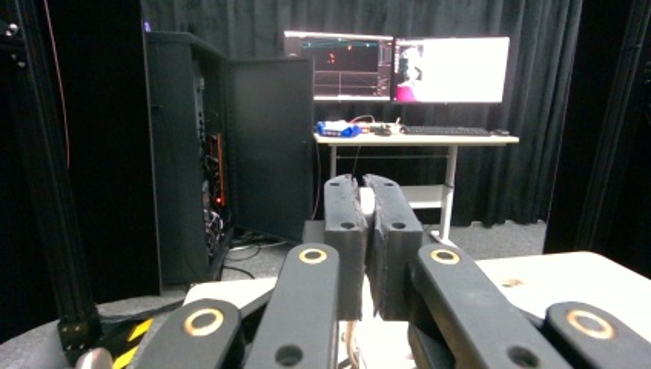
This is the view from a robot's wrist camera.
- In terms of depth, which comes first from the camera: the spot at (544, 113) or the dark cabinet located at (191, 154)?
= dark cabinet located at (191, 154)
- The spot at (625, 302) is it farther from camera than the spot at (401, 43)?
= no
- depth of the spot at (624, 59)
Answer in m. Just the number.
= 1.23
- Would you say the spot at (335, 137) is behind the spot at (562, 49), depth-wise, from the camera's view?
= no
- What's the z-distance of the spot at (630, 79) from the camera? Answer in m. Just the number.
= 1.21
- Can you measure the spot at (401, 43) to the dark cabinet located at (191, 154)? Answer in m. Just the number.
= 1.20
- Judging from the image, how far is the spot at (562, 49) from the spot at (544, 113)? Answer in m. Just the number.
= 0.40
